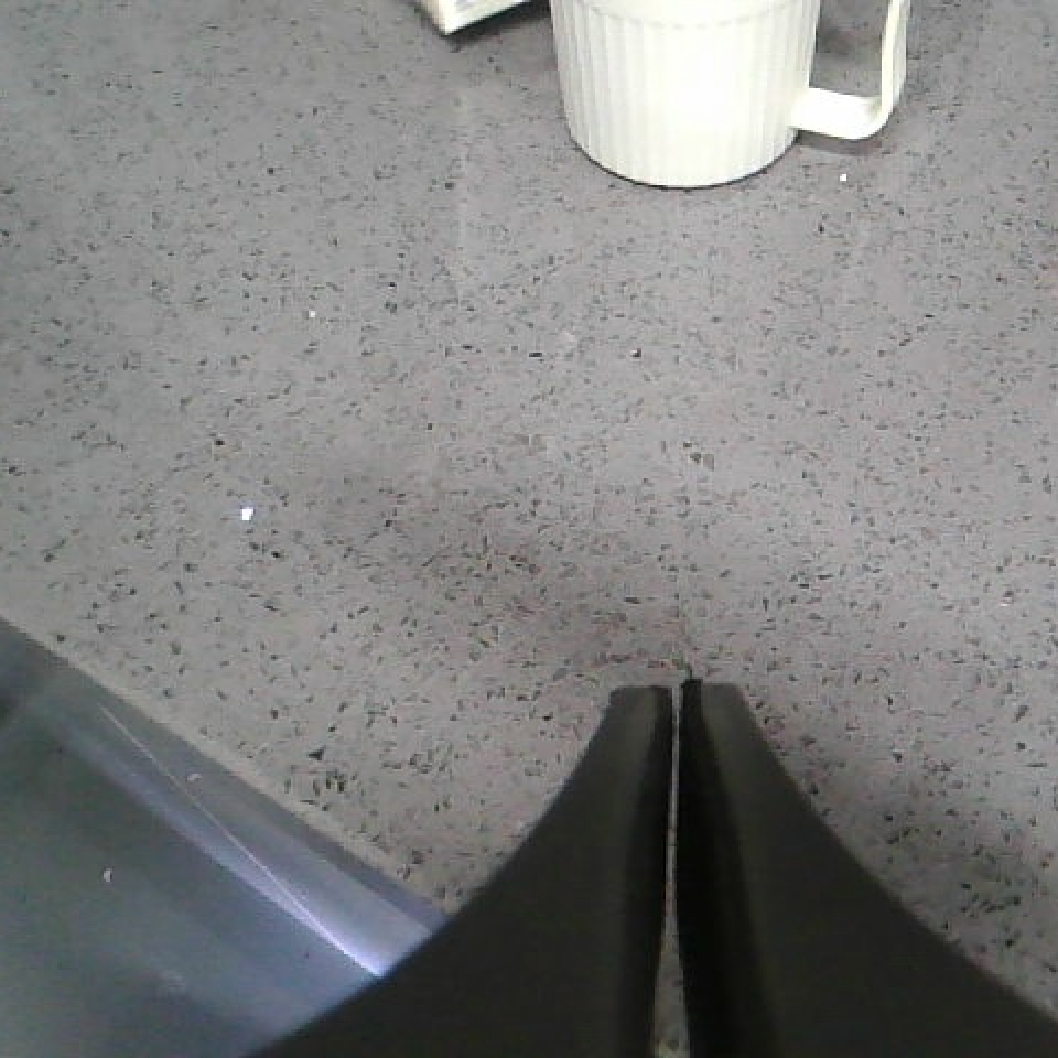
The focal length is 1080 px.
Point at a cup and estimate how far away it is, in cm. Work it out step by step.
Pixel: (686, 93)
Edges: (563, 93), (898, 93)
Span in pixels = 898 - 563 = 335 px
Actual span ≈ 9.7 cm
Depth = focal length × actual span / span in pixels = 1080 × 9.7 / 335 = 31.3 cm
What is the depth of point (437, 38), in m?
0.370
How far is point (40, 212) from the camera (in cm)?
31.9
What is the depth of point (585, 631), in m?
0.237
